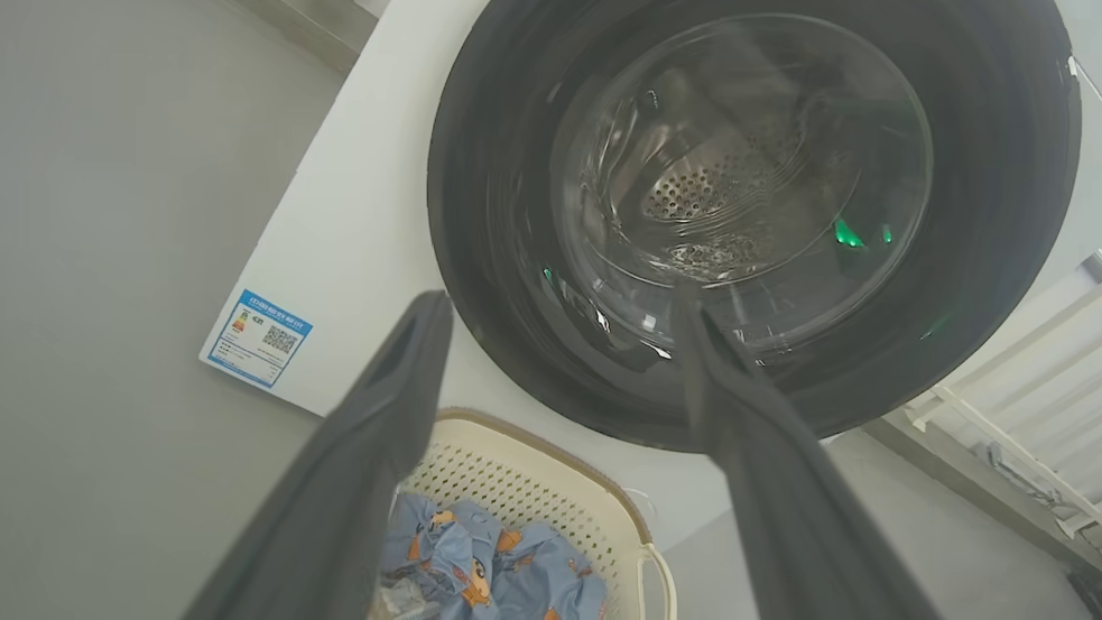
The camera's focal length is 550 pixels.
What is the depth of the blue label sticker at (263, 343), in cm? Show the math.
Actual size ≈ 6.7 cm
Edges: (227, 323), (291, 359)
Size in the image = √((291 - 227)² + (359 - 323)²) = 73 px
Distance from the camera = focal length · actual size / size in the image = 550 · 6.7 / 73 = 50.5 cm
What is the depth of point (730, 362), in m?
0.084
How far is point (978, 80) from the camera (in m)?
0.369
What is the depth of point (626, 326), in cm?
51.3
